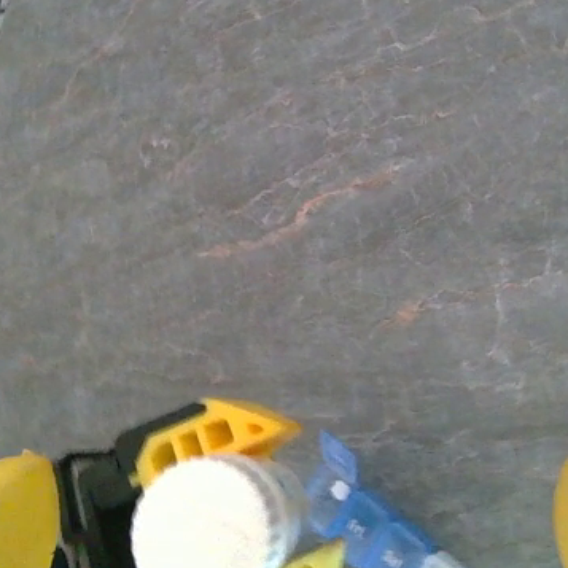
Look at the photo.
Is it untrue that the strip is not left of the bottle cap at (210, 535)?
no
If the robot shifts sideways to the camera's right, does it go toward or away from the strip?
toward
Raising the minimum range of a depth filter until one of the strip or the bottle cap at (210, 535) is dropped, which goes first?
the bottle cap
